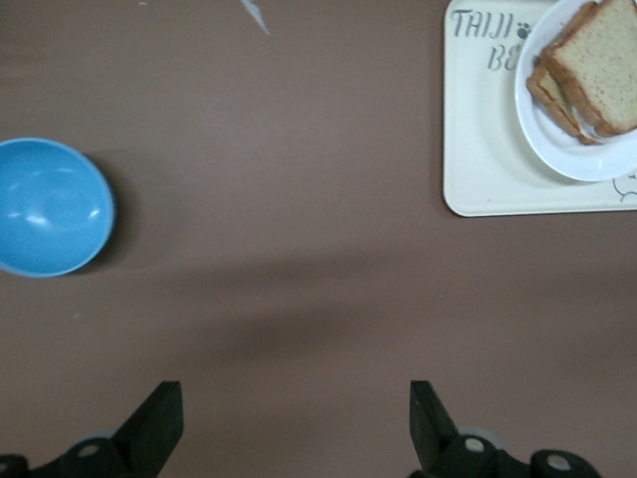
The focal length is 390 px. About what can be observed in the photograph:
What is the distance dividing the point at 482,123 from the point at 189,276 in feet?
1.31

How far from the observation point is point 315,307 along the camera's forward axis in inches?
18.75

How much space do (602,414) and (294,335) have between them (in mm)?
468

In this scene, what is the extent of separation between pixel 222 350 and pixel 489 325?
1.142 feet

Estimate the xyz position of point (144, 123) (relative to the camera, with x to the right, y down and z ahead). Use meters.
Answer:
(-0.195, -0.131, 0.421)

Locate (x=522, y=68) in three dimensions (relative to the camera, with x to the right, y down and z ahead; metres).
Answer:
(0.232, -0.203, 0.443)

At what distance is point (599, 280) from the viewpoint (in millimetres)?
530

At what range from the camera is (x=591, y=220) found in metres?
0.52

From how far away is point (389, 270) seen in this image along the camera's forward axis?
1.588ft

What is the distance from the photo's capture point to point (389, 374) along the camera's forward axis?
502 mm

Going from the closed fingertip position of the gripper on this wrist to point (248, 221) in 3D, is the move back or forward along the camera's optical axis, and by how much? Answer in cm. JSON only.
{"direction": "forward", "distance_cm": 28.7}

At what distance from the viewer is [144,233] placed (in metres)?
0.44

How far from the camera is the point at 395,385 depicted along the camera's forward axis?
1.658ft

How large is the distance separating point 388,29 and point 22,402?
0.60 metres

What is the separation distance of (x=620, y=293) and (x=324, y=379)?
1.414ft

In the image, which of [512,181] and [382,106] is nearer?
[382,106]

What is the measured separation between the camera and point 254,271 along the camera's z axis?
0.46 m

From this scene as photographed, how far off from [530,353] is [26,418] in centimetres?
63.8

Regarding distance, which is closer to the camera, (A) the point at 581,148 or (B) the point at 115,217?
(B) the point at 115,217

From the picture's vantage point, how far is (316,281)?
47.2 cm

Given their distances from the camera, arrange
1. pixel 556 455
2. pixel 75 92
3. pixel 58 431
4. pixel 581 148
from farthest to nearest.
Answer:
pixel 581 148, pixel 58 431, pixel 75 92, pixel 556 455

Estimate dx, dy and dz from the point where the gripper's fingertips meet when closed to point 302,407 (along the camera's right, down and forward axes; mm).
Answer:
(-15, 147, 326)

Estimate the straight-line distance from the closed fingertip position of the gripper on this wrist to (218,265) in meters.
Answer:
0.31

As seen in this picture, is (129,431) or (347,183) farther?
(347,183)

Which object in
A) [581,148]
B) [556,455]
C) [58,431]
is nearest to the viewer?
[556,455]

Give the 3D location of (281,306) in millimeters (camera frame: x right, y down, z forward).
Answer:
(-49, 76, 470)

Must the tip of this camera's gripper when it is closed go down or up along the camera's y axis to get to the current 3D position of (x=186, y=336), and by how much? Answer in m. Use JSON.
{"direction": "down", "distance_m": 0.048}
